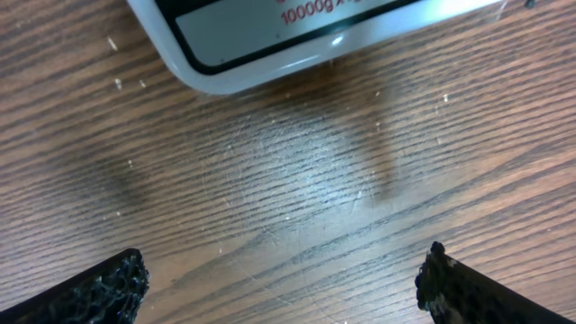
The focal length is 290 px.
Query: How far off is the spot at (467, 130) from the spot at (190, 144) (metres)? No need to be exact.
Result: 0.09 m or so.
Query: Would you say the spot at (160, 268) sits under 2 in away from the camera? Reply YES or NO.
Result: NO
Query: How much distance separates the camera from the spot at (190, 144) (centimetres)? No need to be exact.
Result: It's roughly 10 cm from the lens.
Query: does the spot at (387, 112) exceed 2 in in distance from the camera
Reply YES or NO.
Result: YES
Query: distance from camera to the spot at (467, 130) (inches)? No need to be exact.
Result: It's roughly 4 in from the lens.
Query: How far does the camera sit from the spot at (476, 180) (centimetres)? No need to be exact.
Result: That's 11 cm.
